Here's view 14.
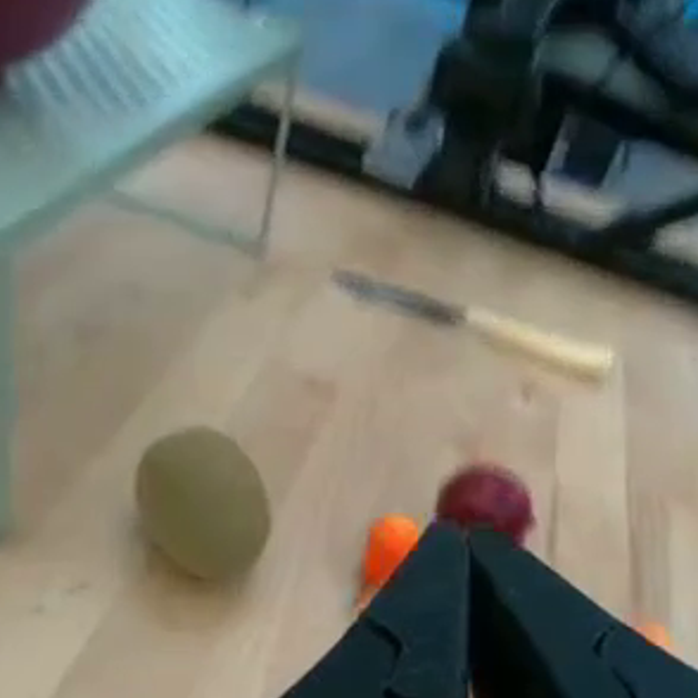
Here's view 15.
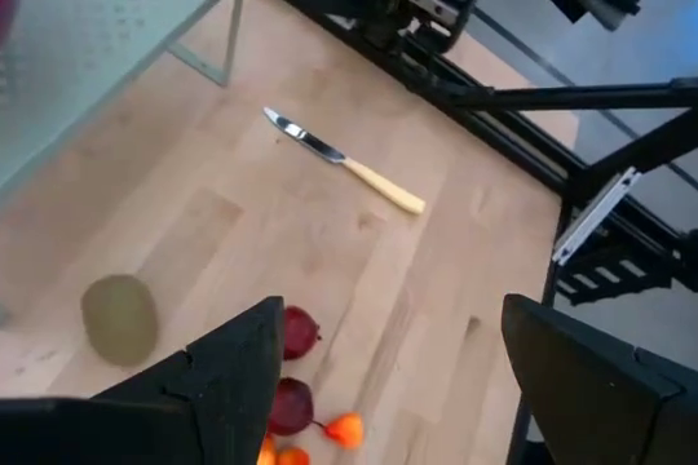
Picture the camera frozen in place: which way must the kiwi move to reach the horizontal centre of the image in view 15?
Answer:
Right.
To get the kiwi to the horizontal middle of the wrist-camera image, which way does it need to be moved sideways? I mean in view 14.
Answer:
Right.
